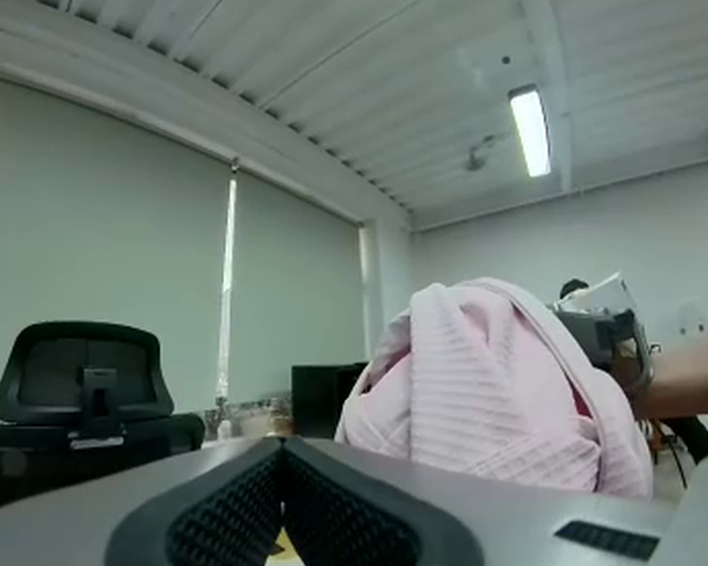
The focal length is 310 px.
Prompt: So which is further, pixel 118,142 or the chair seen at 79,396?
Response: pixel 118,142

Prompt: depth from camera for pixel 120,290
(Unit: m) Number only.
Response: 1.393

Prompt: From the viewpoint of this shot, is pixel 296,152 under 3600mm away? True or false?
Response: true

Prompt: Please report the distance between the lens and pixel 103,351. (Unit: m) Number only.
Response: 0.448

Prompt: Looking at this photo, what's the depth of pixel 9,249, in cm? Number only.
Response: 90.4

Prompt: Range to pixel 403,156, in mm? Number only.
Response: 2958

